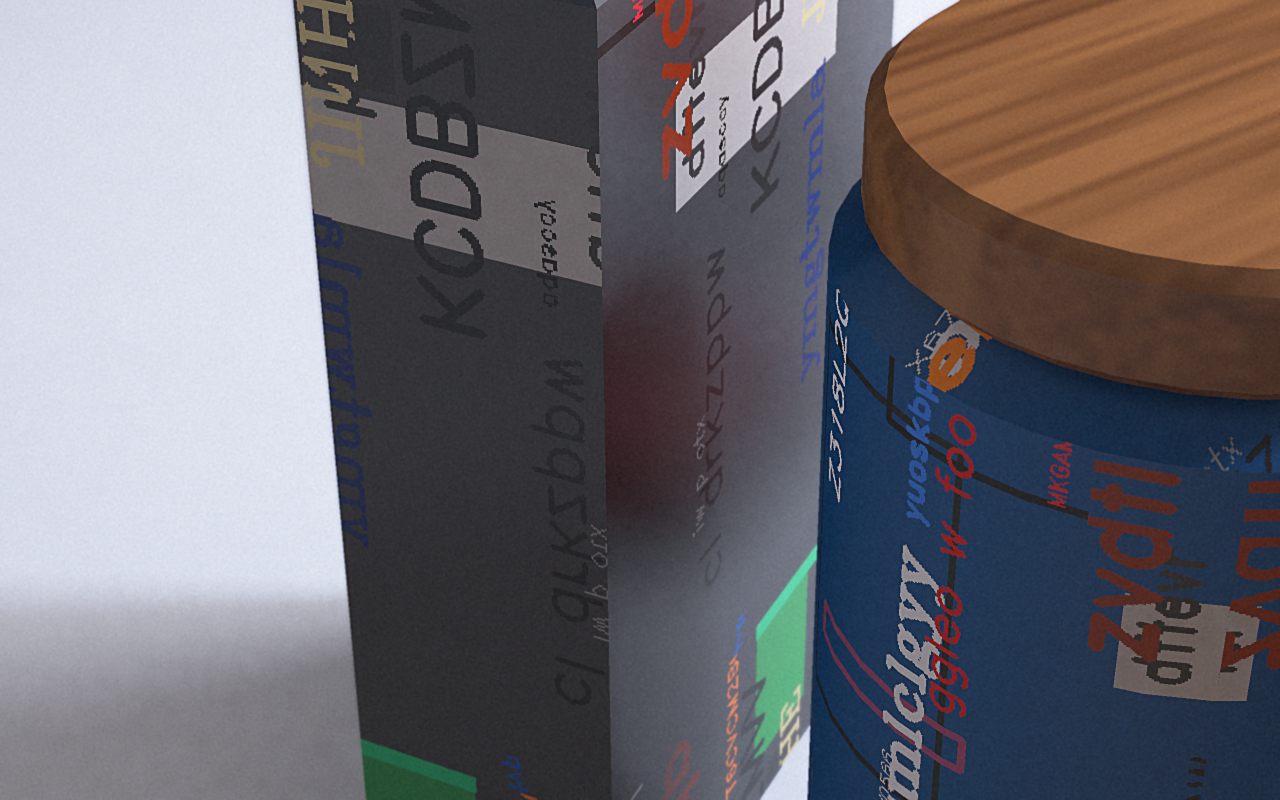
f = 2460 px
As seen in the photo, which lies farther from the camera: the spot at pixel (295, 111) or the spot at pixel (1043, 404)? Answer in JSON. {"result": "spot at pixel (295, 111)"}
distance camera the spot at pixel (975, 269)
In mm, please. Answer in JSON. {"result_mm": 250}
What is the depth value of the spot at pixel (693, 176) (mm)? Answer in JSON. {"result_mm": 306}
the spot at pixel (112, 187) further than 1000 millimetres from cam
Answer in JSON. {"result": false}
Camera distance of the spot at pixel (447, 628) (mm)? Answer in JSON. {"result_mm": 331}
